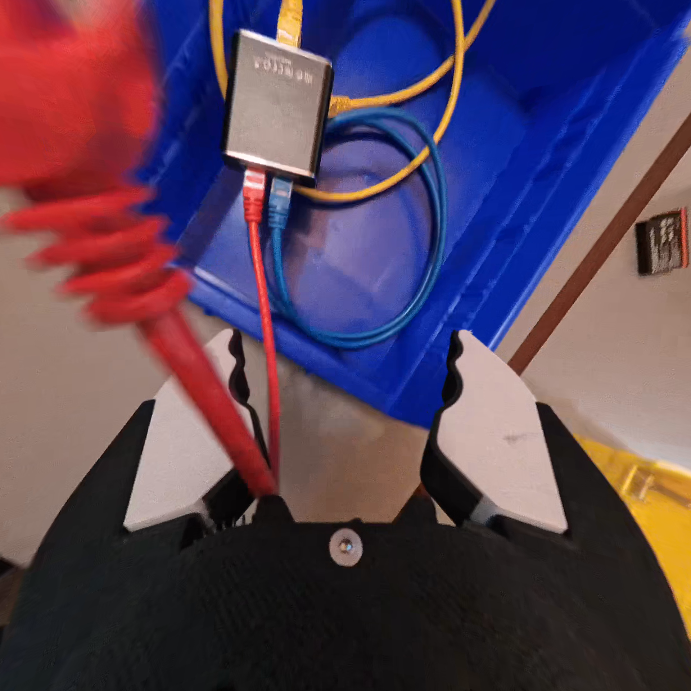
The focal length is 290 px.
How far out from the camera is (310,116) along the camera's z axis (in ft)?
0.500

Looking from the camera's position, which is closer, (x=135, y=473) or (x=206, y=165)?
(x=135, y=473)

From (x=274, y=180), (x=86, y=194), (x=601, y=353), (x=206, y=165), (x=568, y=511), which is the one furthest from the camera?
(x=601, y=353)

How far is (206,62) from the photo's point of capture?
0.500 feet

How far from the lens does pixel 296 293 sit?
23.4 centimetres

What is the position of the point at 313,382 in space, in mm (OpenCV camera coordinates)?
(-27, 31, 245)

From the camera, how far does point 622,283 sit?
28.4 cm

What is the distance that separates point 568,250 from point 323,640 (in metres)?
0.333

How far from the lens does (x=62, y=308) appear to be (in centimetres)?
21.1

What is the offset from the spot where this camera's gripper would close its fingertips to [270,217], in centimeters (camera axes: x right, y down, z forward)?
(-4.4, -6.7, 2.5)

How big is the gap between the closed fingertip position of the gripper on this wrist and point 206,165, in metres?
0.158

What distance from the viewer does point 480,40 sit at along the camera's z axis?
22.2 cm

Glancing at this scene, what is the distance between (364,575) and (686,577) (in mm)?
444

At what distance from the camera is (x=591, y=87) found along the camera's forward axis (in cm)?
19.4

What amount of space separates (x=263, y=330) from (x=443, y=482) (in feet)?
0.427

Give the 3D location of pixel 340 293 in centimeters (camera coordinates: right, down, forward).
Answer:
(-0.4, -4.3, 23.9)

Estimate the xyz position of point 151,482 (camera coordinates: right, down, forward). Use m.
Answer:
(-0.043, 0.030, 0.064)

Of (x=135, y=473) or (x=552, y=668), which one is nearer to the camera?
(x=552, y=668)

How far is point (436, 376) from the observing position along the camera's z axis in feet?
0.598

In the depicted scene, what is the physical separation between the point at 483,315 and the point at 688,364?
1.024 ft

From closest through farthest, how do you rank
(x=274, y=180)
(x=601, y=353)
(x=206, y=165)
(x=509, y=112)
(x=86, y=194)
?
(x=86, y=194)
(x=274, y=180)
(x=206, y=165)
(x=509, y=112)
(x=601, y=353)

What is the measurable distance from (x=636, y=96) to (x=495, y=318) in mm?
141

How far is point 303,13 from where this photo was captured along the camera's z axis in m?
0.206

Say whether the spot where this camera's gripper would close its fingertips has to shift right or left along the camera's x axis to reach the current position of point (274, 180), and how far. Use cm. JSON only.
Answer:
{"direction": "left", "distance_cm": 4.0}

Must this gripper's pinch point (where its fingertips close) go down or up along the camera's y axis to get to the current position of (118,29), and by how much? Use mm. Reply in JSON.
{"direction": "up", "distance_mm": 30}

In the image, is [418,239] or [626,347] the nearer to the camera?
[418,239]

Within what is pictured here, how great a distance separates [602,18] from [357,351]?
0.258 meters
